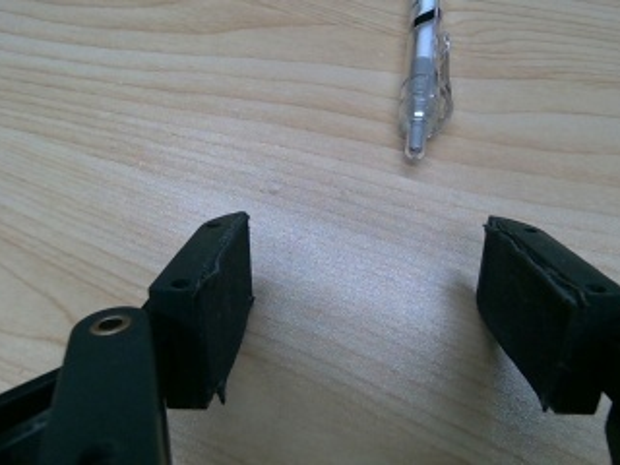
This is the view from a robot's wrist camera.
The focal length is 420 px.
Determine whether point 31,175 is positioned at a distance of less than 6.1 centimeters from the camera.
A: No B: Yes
A
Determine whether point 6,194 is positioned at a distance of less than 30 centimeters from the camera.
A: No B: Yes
B
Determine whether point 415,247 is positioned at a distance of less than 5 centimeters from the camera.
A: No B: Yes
A
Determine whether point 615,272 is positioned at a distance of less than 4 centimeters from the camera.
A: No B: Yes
A
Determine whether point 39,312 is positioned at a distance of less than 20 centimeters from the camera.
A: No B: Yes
B
